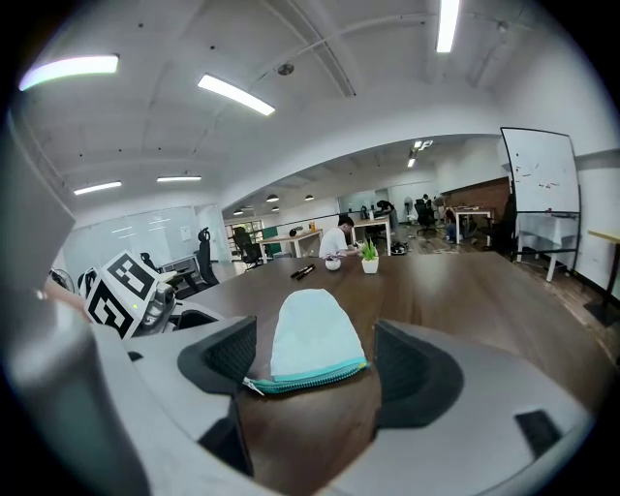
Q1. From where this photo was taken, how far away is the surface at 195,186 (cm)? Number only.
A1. 391.9

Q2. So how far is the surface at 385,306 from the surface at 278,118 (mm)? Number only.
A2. 4159

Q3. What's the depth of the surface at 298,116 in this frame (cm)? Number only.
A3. 261.1

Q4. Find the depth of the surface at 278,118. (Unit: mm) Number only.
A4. 2736

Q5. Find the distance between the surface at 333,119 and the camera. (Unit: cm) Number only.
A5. 235.1

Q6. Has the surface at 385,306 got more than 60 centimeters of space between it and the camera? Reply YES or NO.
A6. NO

